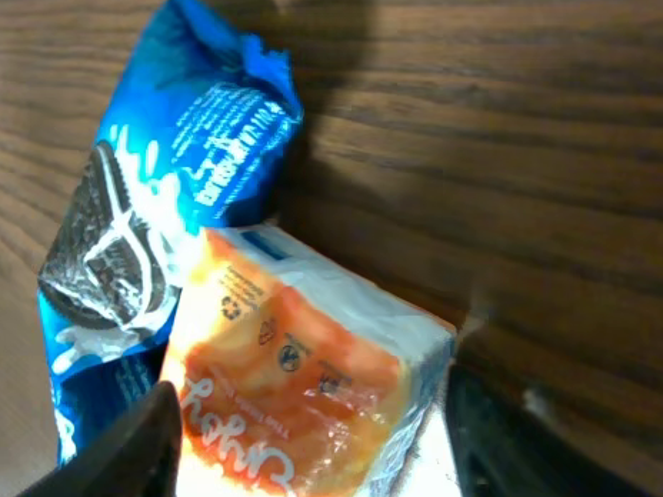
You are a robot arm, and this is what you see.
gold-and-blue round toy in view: no
camera depth of pixel (379, 372): 7.5 cm
pixel (647, 396) observed depth: 8.0 cm
estimated depth of the blue Oreo pack at (156, 190): 9.6 cm
